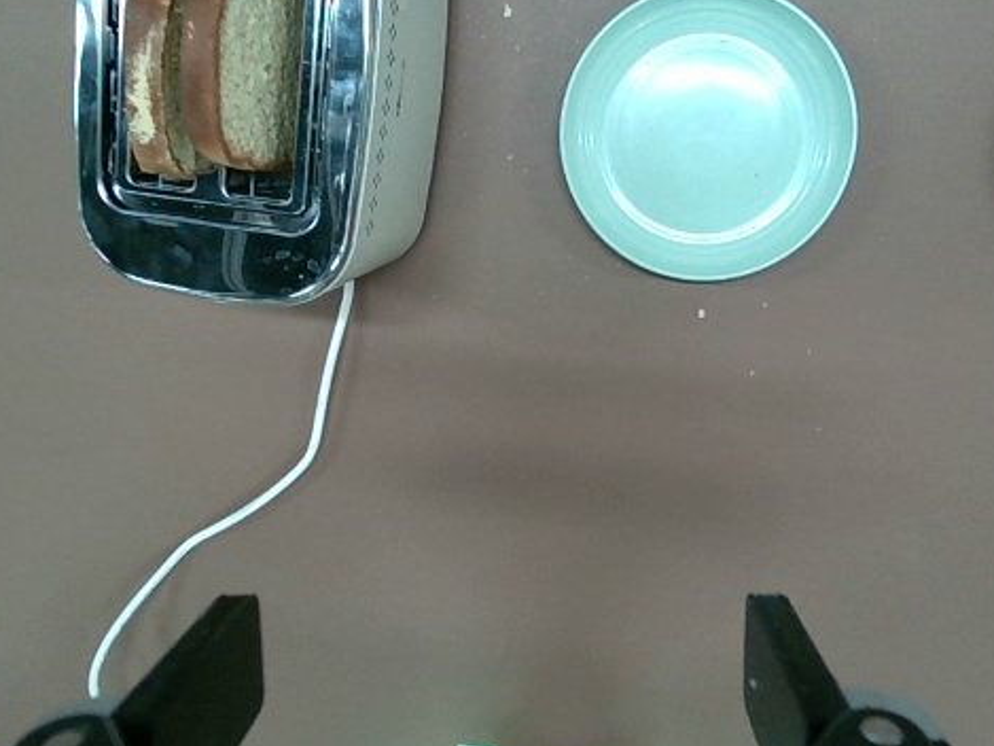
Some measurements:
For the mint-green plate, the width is 19.8 cm.
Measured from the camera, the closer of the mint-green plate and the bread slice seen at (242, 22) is the bread slice.
